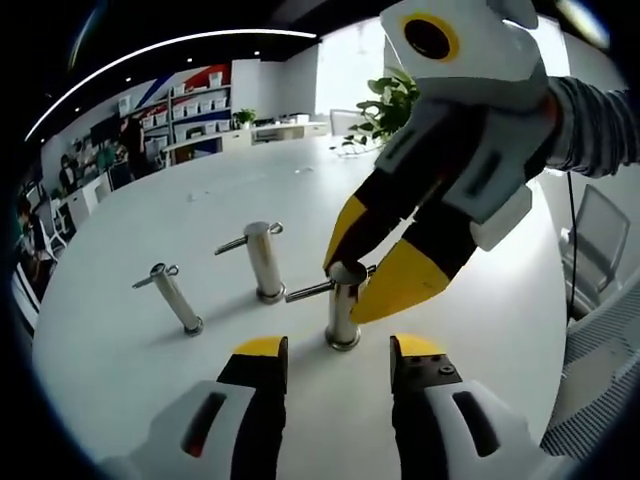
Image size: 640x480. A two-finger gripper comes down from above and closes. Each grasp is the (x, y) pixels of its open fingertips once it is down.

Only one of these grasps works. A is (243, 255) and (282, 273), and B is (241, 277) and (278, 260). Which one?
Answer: A

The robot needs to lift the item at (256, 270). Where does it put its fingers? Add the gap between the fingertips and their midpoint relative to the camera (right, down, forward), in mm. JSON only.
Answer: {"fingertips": [[245, 246], [287, 281]], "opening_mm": 59, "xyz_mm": [-54, 13, 155]}

